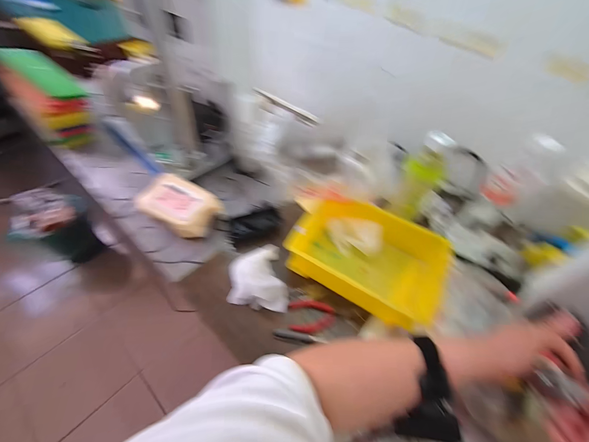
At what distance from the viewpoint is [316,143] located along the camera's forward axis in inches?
31.07

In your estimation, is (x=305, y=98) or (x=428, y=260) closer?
(x=428, y=260)

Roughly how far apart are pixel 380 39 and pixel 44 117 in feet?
2.927

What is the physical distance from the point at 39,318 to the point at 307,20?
1.843m

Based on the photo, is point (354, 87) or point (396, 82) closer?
point (396, 82)

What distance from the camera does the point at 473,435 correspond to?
1.101 ft

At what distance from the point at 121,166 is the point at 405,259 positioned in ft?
2.236

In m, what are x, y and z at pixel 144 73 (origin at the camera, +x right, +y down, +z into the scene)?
(-0.312, -0.306, 0.530)

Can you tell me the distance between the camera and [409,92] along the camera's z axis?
0.623 m

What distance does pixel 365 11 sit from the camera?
0.622 meters

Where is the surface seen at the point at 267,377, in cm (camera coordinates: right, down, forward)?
(-2.5, 14.9, 24.3)

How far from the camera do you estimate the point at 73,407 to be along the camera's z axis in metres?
0.828

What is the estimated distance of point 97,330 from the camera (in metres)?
0.996

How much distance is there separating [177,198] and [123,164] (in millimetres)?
260

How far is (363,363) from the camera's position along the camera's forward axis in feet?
1.272

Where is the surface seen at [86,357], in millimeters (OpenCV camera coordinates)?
(-761, 498, 932)

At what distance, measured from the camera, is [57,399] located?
849mm

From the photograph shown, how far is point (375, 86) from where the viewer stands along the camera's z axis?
66.7 centimetres

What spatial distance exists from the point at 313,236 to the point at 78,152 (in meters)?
0.618

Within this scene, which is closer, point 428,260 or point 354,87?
point 428,260

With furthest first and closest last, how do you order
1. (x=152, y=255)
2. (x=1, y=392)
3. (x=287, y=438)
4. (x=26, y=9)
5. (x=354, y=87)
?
(x=26, y=9), (x=1, y=392), (x=354, y=87), (x=152, y=255), (x=287, y=438)

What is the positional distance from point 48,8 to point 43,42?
43.3cm

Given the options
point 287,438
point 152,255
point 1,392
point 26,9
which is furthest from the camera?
point 26,9
